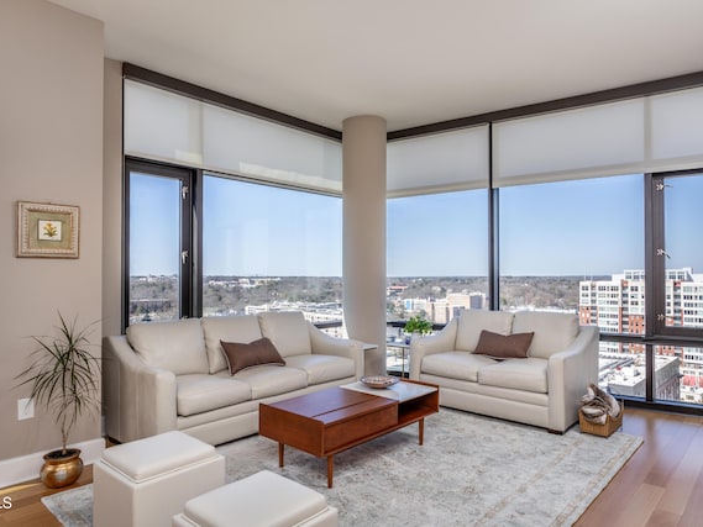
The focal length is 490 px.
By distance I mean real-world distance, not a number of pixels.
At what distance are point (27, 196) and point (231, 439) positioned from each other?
218 cm

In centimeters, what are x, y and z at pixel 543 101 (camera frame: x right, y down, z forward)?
(204, -173, 519)

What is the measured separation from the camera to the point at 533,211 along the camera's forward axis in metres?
5.36

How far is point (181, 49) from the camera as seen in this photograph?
406 centimetres

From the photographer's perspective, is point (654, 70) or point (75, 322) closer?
point (75, 322)

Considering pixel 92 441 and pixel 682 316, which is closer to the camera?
pixel 92 441

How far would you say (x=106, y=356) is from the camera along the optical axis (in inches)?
153

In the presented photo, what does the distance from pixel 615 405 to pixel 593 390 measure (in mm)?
198

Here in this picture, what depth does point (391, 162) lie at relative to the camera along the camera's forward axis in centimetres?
644

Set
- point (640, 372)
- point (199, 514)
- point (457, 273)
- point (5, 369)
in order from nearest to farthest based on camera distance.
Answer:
point (199, 514), point (5, 369), point (640, 372), point (457, 273)

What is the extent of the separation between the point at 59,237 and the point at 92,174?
0.50 metres

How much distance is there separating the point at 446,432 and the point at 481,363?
82 cm

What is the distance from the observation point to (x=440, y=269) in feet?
19.7

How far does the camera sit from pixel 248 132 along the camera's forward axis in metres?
5.28

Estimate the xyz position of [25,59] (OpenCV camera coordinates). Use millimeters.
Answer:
(-2116, -1324, 3268)

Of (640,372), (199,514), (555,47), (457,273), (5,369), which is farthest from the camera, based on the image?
(457,273)

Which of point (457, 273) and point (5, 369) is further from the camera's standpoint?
point (457, 273)

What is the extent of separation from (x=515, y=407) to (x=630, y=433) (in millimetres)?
902

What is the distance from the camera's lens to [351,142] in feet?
19.4

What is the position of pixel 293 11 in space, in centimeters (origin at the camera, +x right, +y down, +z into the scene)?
(-40, -176, 344)

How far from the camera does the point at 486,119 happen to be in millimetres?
5598

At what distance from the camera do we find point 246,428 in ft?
12.5

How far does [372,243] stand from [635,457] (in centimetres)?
339
